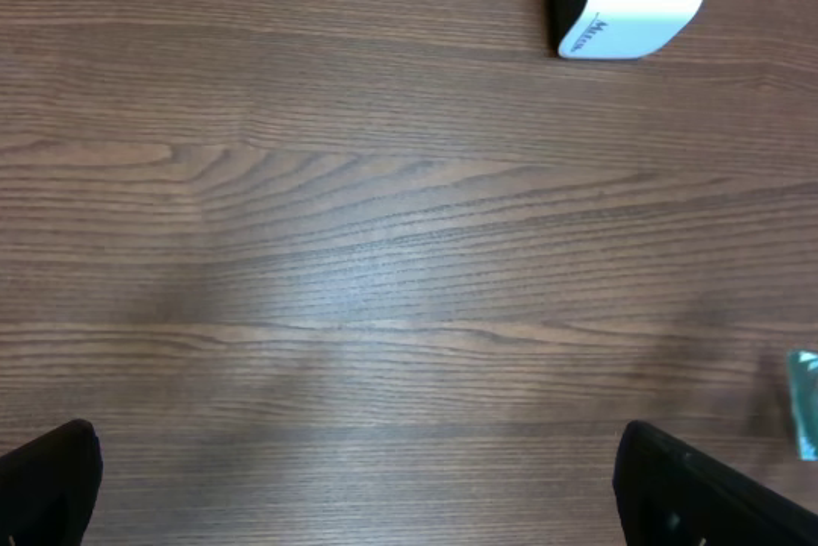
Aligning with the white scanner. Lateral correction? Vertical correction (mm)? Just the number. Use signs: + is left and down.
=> -190, -76
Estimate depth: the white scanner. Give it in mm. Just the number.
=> 354
